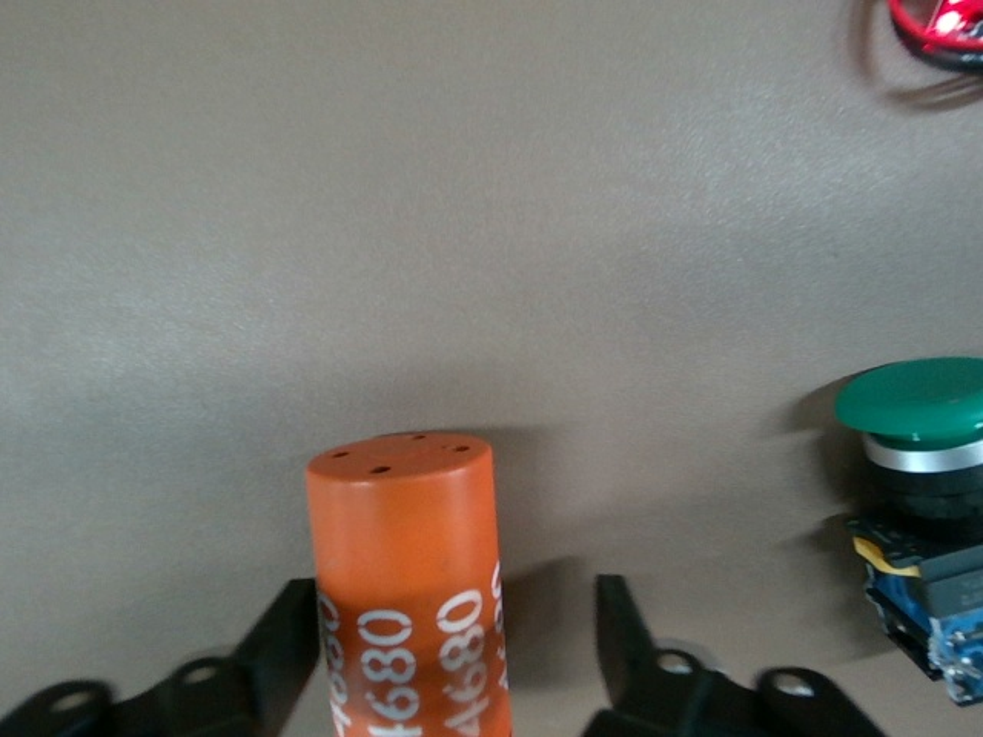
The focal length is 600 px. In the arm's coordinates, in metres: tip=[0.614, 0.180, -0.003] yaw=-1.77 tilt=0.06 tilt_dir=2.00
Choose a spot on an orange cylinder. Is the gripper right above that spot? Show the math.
Orange cylinder: pixel (406, 575)
Spot straight below the gripper: (458, 600)
Gap right in the picture ≈ -0.007 m
Gap up in the picture ≈ 0.024 m
Picture right, in the arm's axes = (cos(yaw), sin(yaw)) = (cos(-1.77), sin(-1.77)) = (-0.198, -0.980)
Picture up, in the arm's axes = (-sin(yaw), cos(yaw)) = (0.980, -0.198)
Move = gap right × picture right + gap up × picture up = -0.007 × (-0.198, -0.980) + 0.024 × (0.980, -0.198) = (0.025, 0.002) m
Target = tip + move = (0.614, 0.180) + (0.025, 0.002) = (0.639, 0.182) m
Distance to move = √(0.025² + 0.002²) = 0.025 m
Lined up (within 0.02 m)? 0.025 ≥ 0.02, so no
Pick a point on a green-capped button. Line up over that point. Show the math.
Green-capped button: pixel (919, 501)
Spot straight below the gripper: (458, 600)
Gap right in the picture ≈ 0.115 m
Gap up in the picture ≈ 0.030 m
Picture right, in the arm's axes = (cos(yaw), sin(yaw)) = (cos(-1.77), sin(-1.77)) = (-0.198, -0.980)
Picture up, in the arm's axes = (-sin(yaw), cos(yaw)) = (0.980, -0.198)
Move = gap right × picture right + gap up × picture up = 0.115 × (-0.198, -0.980) + 0.030 × (0.980, -0.198) = (0.007, -0.119) m
Target = tip + move = (0.614, 0.180) + (0.007, -0.119) = (0.621, 0.061) m
Distance to move = √(0.007² + (-0.119)²) = 0.119 m
Lined up before the move (within 0.02 m)? 0.119 ≥ 0.02, so no
